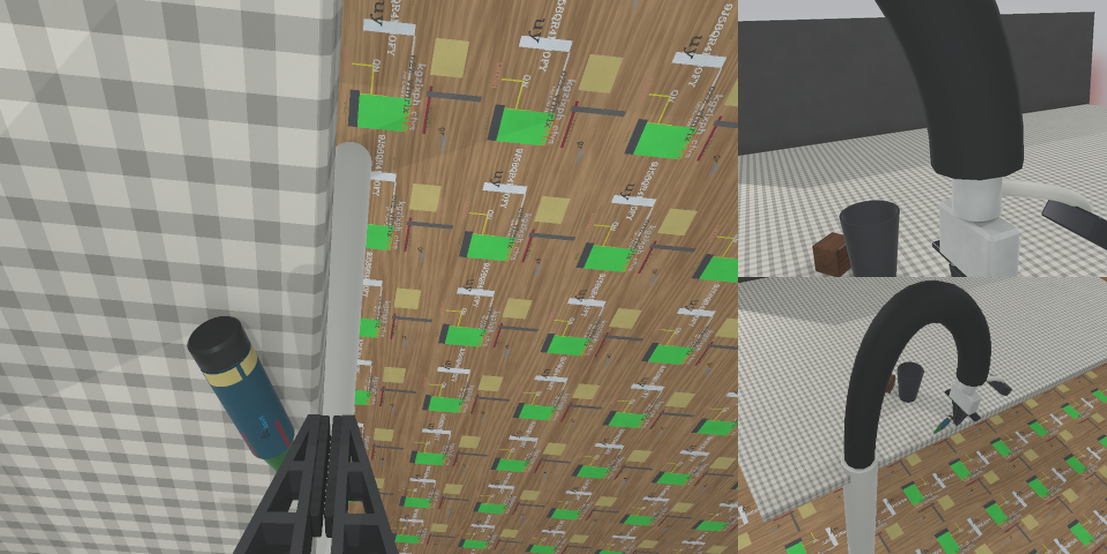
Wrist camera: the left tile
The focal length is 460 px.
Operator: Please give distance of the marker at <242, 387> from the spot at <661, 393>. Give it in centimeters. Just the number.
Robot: 155.3
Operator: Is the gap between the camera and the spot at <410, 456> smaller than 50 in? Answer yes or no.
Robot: no
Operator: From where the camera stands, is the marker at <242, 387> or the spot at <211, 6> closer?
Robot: spot at <211, 6>
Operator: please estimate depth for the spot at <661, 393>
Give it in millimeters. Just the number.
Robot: 1367
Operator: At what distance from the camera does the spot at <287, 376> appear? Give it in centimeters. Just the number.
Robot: 15.7
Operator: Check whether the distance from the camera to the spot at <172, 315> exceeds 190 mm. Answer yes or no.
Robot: no
